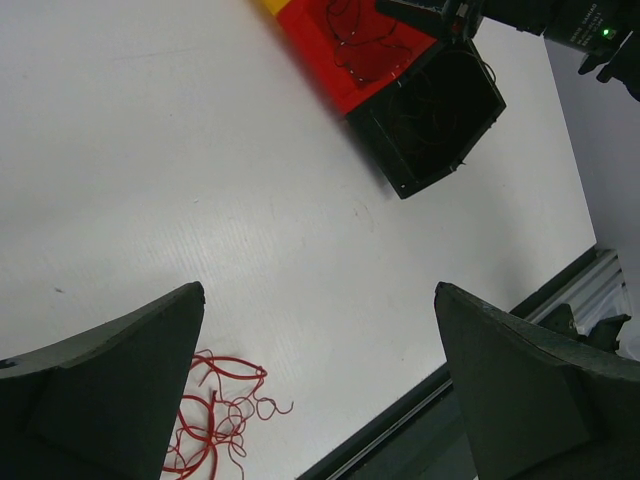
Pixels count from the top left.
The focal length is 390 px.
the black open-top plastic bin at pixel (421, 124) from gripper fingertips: 42.7 centimeters
